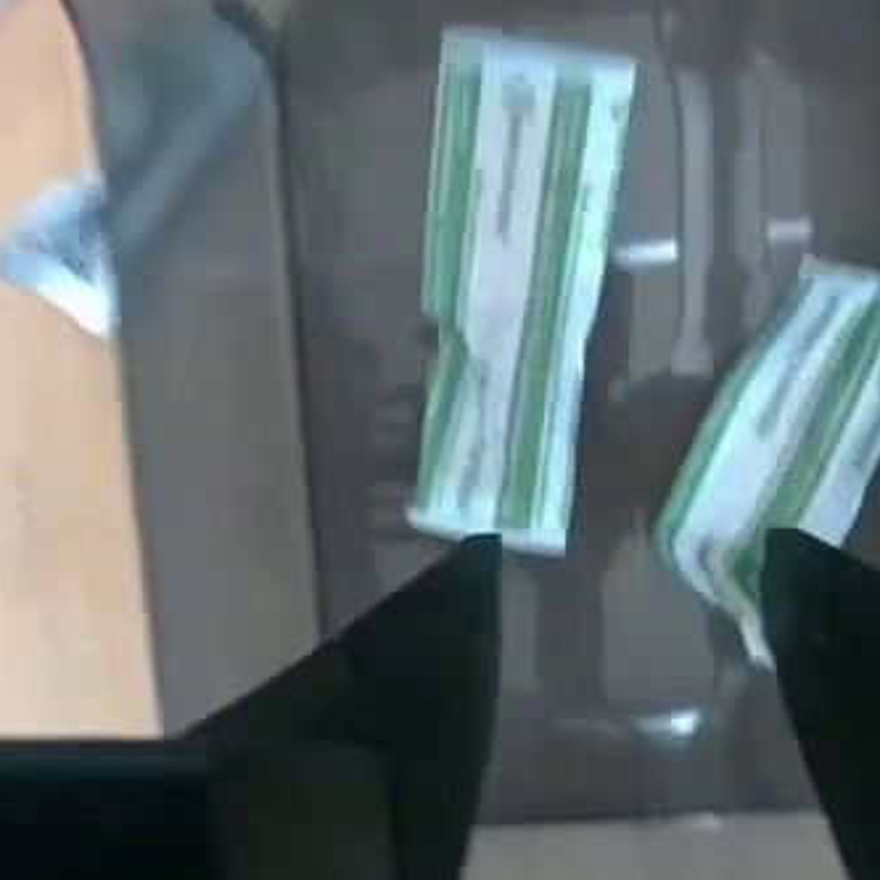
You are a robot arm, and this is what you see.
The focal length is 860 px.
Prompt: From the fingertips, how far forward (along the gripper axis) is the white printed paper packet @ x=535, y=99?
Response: 7.0cm

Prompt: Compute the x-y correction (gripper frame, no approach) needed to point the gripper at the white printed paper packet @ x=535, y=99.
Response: 1.3cm left, 5.5cm up

